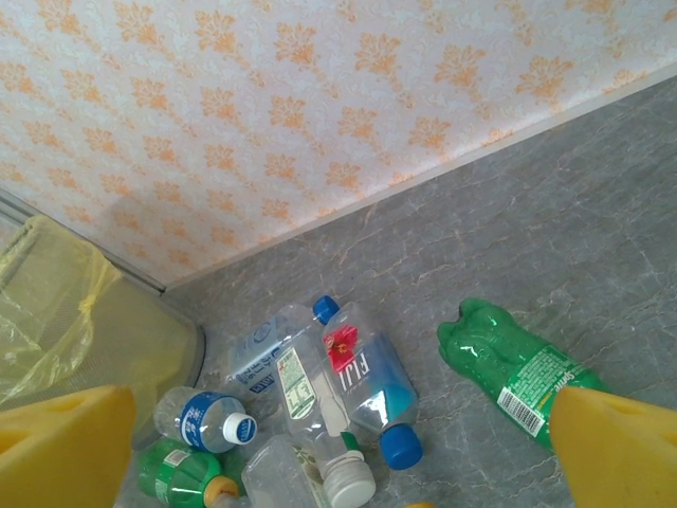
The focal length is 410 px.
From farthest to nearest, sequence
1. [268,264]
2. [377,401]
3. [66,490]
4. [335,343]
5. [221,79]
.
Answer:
[268,264], [221,79], [335,343], [377,401], [66,490]

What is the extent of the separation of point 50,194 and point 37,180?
0.107 feet

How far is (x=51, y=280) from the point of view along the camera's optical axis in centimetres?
47.1

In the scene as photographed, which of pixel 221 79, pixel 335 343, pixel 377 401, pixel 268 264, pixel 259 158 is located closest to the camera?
pixel 377 401

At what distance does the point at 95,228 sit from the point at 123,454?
848mm

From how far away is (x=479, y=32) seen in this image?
435mm

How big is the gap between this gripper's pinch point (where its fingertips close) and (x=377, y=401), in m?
0.266

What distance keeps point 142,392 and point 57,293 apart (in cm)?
17.7

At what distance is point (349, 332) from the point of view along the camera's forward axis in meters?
0.401

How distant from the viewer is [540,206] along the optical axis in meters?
0.410

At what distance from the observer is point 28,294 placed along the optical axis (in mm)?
448

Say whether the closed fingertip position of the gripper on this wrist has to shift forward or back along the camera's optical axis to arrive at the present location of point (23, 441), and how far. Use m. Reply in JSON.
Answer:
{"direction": "back", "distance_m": 0.027}

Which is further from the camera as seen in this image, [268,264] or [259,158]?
[268,264]

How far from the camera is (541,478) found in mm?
283

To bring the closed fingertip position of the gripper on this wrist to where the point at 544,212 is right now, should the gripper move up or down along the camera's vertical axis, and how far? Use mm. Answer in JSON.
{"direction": "up", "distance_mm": 73}

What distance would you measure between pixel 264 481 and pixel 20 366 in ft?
0.994

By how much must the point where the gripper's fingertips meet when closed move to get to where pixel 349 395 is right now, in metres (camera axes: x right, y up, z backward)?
(0.006, -0.091, -0.266)

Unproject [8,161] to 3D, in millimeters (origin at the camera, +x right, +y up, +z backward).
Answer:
(-563, 150, -691)

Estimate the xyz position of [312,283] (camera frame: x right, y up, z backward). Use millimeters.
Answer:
(-42, -45, -574)

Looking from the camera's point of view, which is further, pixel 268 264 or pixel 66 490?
pixel 268 264

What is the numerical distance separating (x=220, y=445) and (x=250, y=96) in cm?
42.4

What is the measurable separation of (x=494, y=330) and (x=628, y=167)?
0.215m

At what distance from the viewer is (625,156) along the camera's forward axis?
0.382 metres

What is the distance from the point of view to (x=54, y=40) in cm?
50.8

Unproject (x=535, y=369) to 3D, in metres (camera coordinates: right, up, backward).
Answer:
(0.125, -0.077, -0.266)

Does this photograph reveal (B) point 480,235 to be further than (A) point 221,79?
No

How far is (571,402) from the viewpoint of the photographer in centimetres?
8.6
